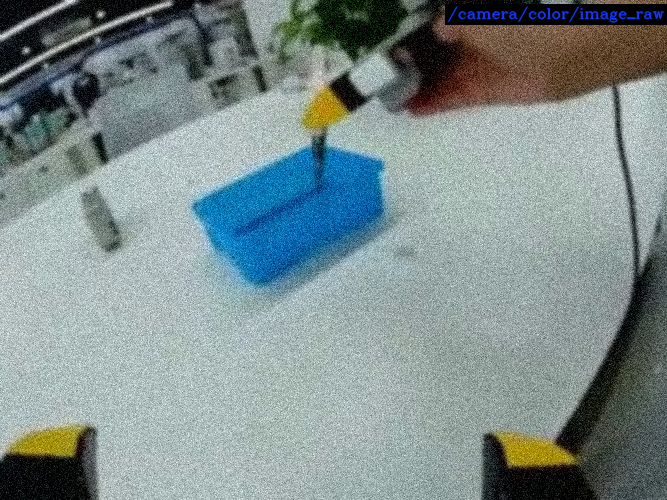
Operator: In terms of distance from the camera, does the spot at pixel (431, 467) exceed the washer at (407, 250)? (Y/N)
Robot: N
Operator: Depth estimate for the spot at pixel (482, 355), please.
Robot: 218 millimeters
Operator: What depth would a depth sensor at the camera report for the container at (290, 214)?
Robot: 306 millimeters
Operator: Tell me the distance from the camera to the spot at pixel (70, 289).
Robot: 381 millimeters
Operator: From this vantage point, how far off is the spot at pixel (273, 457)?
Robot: 187 millimeters
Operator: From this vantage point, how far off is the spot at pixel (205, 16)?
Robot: 4110 millimeters
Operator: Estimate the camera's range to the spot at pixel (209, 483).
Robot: 175 millimeters
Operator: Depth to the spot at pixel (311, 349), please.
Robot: 251 millimeters
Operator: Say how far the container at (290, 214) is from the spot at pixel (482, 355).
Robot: 187 millimeters
